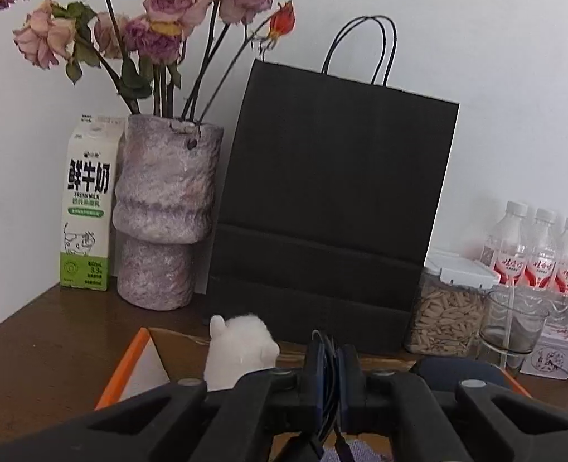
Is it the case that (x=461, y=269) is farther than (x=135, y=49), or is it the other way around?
(x=461, y=269)

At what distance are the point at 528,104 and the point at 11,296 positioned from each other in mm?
934

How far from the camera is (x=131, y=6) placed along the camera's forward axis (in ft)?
1.763

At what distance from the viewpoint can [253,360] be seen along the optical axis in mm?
269

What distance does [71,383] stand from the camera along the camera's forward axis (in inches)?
12.94

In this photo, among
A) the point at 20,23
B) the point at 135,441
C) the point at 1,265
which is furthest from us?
the point at 1,265

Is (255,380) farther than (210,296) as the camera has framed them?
No

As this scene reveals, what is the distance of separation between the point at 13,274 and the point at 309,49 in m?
0.617

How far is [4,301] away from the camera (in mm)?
643

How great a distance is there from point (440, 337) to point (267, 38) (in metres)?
0.415

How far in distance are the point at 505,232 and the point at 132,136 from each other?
1.709ft

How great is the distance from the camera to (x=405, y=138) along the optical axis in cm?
45.8

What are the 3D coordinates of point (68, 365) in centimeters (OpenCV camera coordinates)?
(-21.5, 12.7, 35.4)

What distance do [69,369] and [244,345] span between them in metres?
0.205

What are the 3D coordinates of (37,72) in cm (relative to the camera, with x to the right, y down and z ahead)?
(-41.1, -26.1, 56.3)

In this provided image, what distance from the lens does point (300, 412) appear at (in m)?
0.090

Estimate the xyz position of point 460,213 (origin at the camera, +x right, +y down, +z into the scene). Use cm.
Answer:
(26.1, -2.7, 58.1)

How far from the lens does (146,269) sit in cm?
50.4

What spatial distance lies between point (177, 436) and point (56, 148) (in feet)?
2.102

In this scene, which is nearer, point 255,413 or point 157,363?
point 255,413

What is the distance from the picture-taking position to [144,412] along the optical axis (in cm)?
8.1

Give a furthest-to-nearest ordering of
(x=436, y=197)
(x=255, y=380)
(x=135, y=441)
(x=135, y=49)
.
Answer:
(x=436, y=197) > (x=135, y=49) > (x=255, y=380) > (x=135, y=441)

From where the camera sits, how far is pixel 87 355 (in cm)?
38.0
